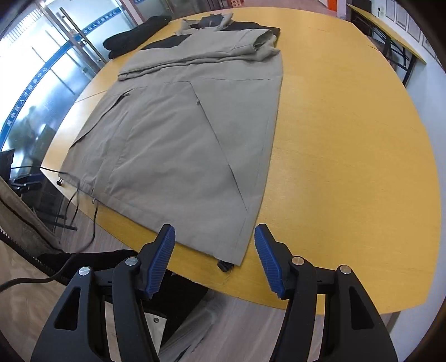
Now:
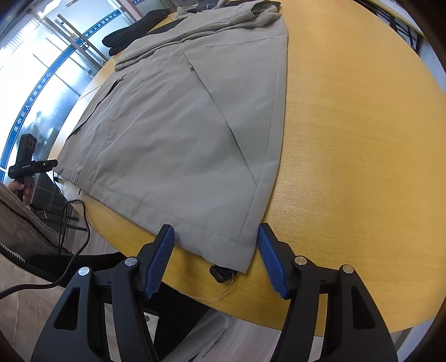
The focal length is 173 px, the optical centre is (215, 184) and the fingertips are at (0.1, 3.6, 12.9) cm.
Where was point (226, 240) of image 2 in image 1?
[226, 246]
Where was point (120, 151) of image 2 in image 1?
[136, 172]
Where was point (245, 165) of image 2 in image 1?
[240, 197]
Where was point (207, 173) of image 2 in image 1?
[213, 200]
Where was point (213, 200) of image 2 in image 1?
[217, 220]
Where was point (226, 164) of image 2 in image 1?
[226, 195]
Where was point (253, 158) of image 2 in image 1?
[245, 193]
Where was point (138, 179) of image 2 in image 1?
[156, 198]
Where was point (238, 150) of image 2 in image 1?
[235, 185]
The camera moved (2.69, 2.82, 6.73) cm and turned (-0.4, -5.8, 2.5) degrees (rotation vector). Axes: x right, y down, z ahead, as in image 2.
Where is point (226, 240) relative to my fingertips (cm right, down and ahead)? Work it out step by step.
Match in image 1: (226, 246)
Lens distortion: small
Corrected for the turn = (226, 246) rotated by (0.4, 5.8, -2.5) degrees = (246, 244)
Shift in x = 246 − 226 = 20 px
Pixels from centre = 246 − 215 = 31 px
Depth = (focal length × move right − pixels from centre × move ahead) / shift = (173 × 2.69 − 31 × 6.73) / 20 = (465.37 − 208.63) / 20 = 256.74 / 20 = 12.8 cm
Right of the camera ≈ 0.8 cm
Down from the camera ≈ 4.3 cm
Offset = (right, down, depth) − fingertips = (0.8, 4.3, 12.8) − (0.1, 3.6, 12.9) = (0.7, 0.7, -0.1) cm
Would the fingertips close on that exact spot? yes
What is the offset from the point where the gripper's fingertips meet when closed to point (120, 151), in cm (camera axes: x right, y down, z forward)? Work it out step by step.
Match in image 1: (136, 172)
Lens distortion: too large to triangulate
Depth ≈ 20.7 cm
Right of the camera ≈ -13.1 cm
Down from the camera ≈ -4.5 cm
Offset = (right, down, depth) − fingertips = (-13.1, -4.5, 20.7) − (0.1, 3.6, 12.9) = (-13.2, -8.1, 7.8) cm
Would the fingertips close on that exact spot? no
